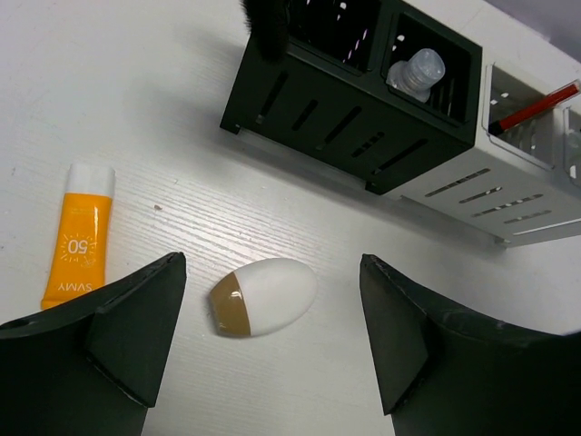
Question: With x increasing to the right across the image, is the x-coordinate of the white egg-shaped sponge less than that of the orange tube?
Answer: No

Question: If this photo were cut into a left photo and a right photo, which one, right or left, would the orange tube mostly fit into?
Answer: Left

